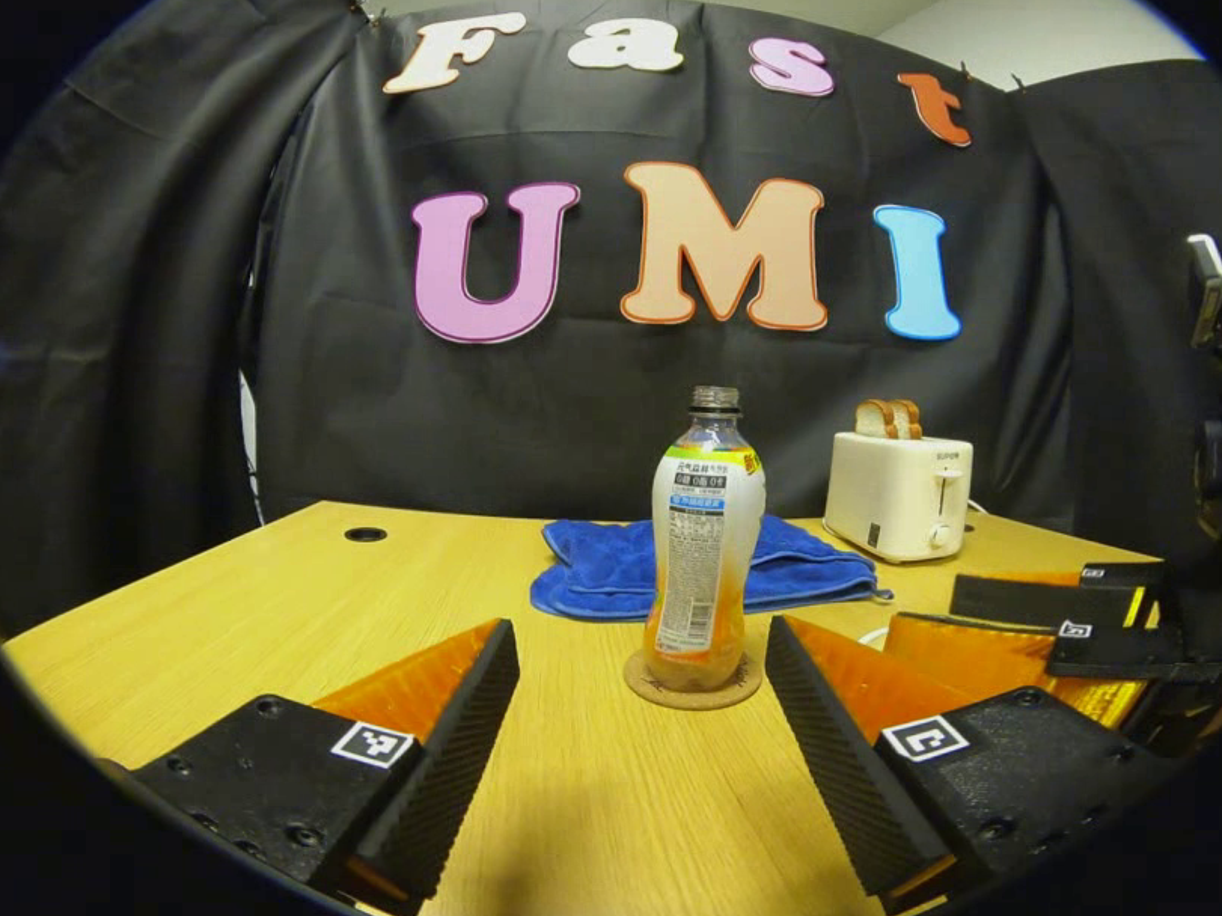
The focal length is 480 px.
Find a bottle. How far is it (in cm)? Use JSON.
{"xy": [710, 481], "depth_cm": 21.5}
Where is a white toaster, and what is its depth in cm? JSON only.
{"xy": [898, 478], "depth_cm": 47.1}
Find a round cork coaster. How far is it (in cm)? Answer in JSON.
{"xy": [683, 699], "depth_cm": 22.9}
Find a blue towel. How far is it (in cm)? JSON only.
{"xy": [597, 586], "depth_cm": 36.6}
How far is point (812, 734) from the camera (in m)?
0.085
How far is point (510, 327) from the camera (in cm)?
68.9
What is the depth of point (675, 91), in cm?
69.3
